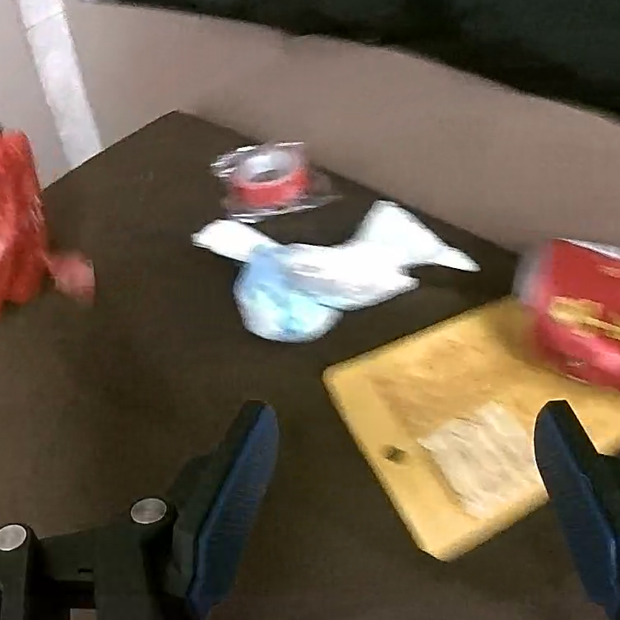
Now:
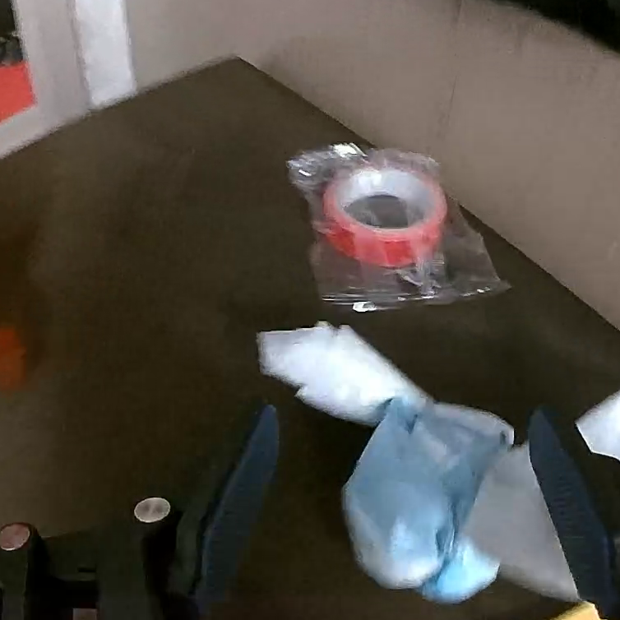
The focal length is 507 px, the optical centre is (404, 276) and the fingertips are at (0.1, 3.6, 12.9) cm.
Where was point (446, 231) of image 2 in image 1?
[305, 178]
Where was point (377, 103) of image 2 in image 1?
[263, 116]
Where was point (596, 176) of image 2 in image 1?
[383, 119]
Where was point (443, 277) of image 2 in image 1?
[302, 199]
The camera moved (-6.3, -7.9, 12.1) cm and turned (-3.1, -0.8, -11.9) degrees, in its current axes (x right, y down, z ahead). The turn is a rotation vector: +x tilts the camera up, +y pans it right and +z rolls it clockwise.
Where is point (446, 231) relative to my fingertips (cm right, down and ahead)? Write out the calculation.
Same point in image 1: (305, 178)
Lens distortion: small
Corrected for the turn = (305, 178) rotated by (3.1, 0.8, 11.9) degrees = (336, 132)
Parallax in x = 336 - 446 = -110 px
Pixels from centre = 336 - 404 = -68 px
Depth = (focal length * move right - pixels from centre * move ahead) / parallax = (507 * (-6.3) - (-68) * 12.1) / (-110) = (-3194.1 - (-822.8)) / (-110) = -2371.3 / (-110) = 21.6 cm
Right of the camera = (x - centre x) * depth / focal length = (446 - 404) * 21.6 / 507 = 1.8 cm
Down from the camera = (y - centre y) * depth / focal length = (231 - 276) * 21.6 / 507 = -1.9 cm
From the fingertips = (right, down, depth) - fingertips = (1.8, -1.9, 21.6) - (0.1, 3.6, 12.9) = (1.7, -5.5, 8.7) cm
Would closing now pinch that exact spot? no
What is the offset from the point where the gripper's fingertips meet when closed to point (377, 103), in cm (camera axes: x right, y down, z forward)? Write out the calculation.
Same point in image 1: (263, 116)
Lens distortion: too large to triangulate
Depth ~ 25.5 cm
Right of the camera ~ -1.4 cm
Down from the camera ~ -9.1 cm
From the fingertips = (right, down, depth) - fingertips = (-1.4, -9.1, 25.5) - (0.1, 3.6, 12.9) = (-1.5, -12.7, 12.6) cm
Would closing now pinch that exact spot? no
